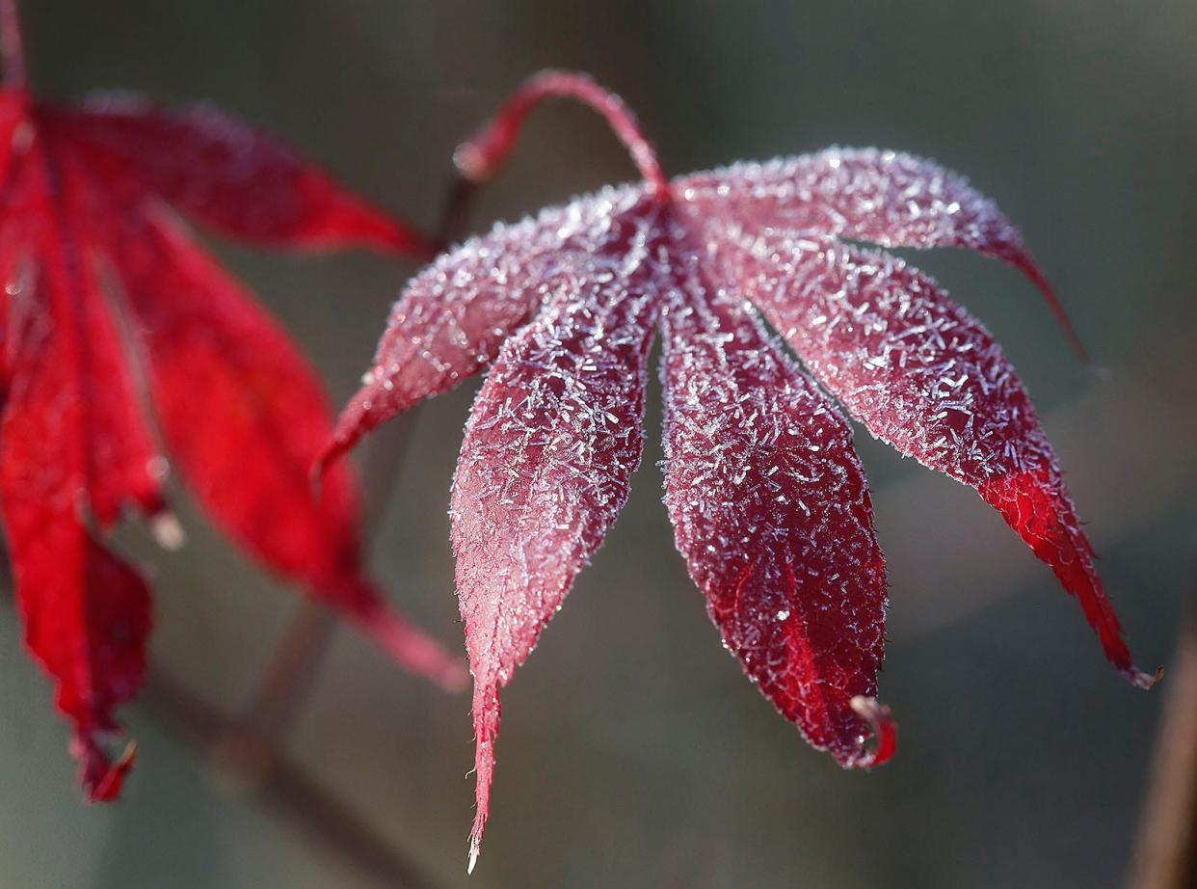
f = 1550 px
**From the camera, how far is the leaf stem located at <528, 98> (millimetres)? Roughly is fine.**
Around 100 millimeters.

